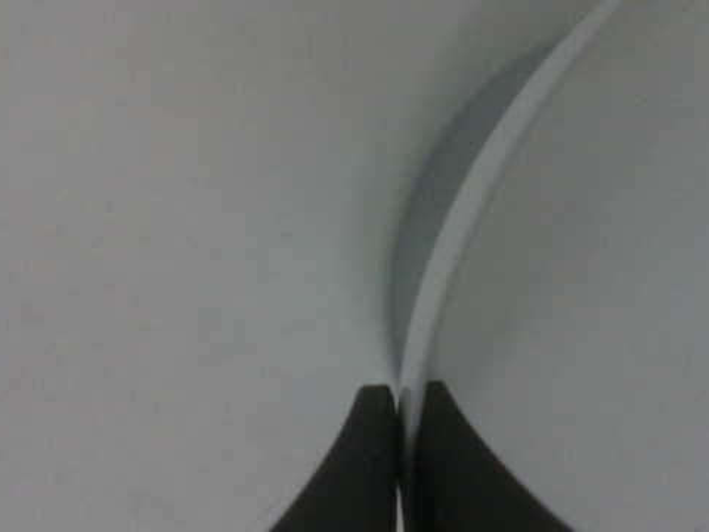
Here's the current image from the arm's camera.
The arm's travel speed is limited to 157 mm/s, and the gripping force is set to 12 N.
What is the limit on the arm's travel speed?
157 mm/s
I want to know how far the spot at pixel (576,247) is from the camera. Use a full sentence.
The spot at pixel (576,247) has a depth from the camera of 14.5 centimetres.
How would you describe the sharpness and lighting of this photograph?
The image is soft and grainy, with dim lighting.
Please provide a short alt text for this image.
Dark gripper fingers meet at the pale, curved rim of an object in a close-up view.
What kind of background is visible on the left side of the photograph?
A plain, pale grey surface
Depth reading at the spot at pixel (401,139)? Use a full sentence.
From the viewpoint of this photo, the spot at pixel (401,139) is 22.3 centimetres away.
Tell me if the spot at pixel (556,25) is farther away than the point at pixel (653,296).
yes
